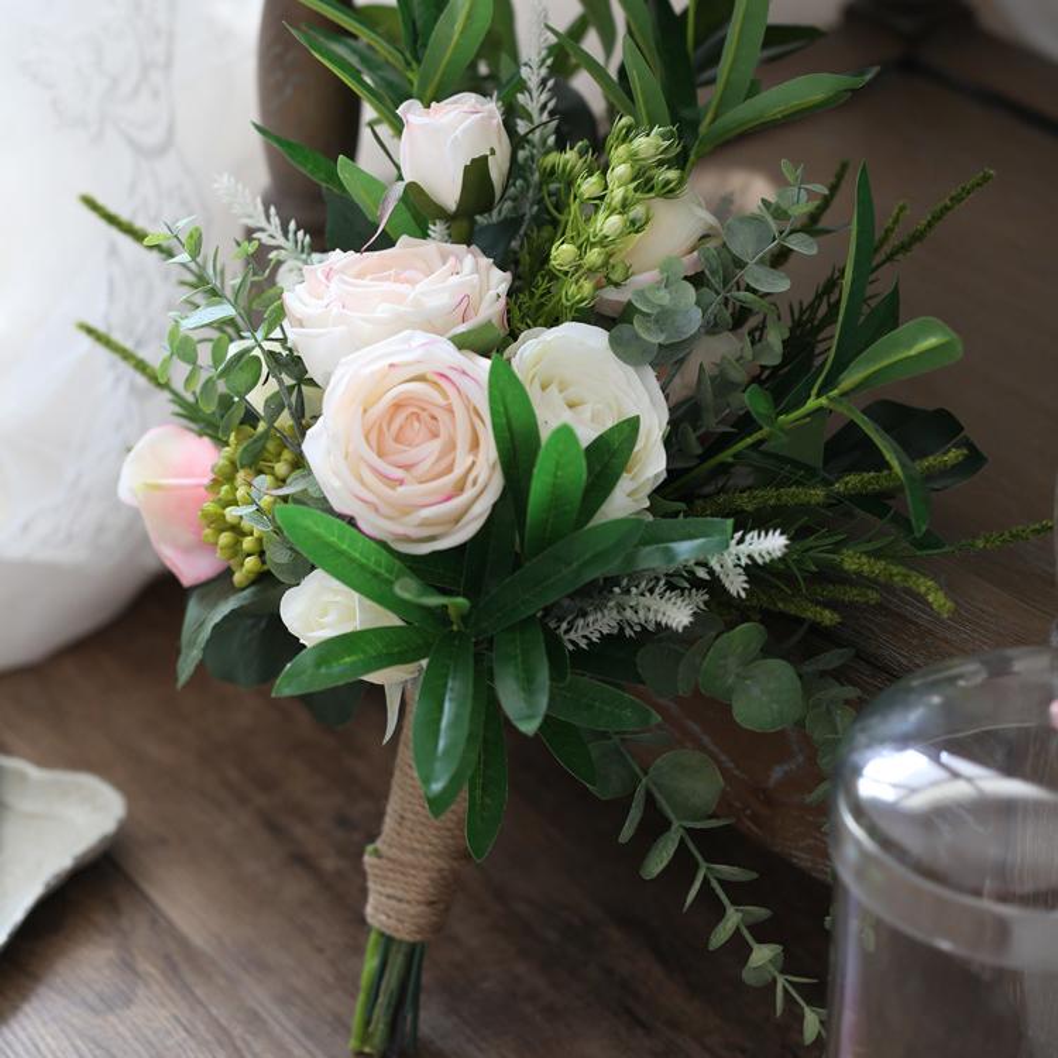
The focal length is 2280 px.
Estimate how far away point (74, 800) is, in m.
1.103
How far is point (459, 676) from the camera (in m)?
0.788
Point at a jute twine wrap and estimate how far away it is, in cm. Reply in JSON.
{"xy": [412, 854], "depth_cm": 95.6}
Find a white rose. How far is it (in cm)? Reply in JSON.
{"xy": [391, 298], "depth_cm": 81.4}
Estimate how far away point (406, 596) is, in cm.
77.3
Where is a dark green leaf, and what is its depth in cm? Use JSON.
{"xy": [555, 573], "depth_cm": 78.6}
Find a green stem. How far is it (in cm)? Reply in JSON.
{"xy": [710, 876], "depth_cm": 84.8}
